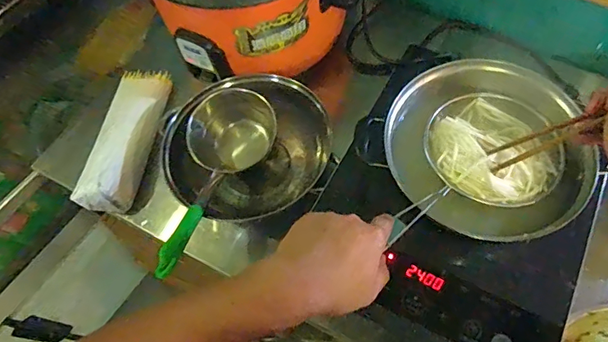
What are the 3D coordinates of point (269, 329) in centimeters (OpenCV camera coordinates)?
(-2.6, 12.5, 36.4)

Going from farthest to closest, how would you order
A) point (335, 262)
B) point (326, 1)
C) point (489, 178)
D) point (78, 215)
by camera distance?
1. point (78, 215)
2. point (326, 1)
3. point (489, 178)
4. point (335, 262)

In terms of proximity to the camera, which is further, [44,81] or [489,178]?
[44,81]

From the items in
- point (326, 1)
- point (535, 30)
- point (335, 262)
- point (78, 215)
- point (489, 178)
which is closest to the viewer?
point (335, 262)

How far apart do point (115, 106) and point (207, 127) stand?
171 mm

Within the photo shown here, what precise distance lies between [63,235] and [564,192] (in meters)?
1.01

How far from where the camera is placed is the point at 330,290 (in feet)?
1.24

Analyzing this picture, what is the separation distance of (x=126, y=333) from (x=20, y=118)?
2.787 feet

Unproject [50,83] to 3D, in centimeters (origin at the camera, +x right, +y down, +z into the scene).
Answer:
(-62.1, -21.9, 118.3)

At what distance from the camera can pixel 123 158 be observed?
2.479 ft

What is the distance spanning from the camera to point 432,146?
0.63 m

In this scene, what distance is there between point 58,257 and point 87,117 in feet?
1.07

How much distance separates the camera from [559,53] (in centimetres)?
80.0

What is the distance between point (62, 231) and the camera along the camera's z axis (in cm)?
106.6

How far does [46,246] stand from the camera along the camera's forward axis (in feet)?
3.46

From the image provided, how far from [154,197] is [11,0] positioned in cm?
60.2

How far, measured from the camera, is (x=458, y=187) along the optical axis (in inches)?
22.76

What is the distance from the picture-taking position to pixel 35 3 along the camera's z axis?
1.05m

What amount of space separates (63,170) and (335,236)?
3.132ft

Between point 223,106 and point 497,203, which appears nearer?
point 497,203

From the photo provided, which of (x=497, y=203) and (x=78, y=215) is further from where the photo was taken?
(x=78, y=215)

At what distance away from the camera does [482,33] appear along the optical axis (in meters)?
0.86

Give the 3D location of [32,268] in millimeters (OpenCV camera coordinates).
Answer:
(-583, 211, 1050)
